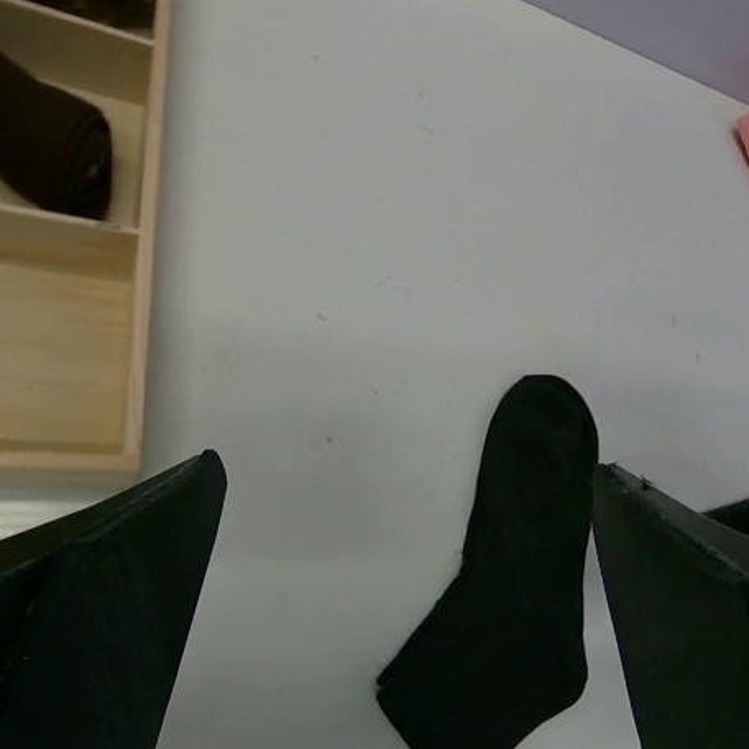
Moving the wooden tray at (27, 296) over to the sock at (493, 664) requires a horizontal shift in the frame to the right.
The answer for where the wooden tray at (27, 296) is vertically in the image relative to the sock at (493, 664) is up.
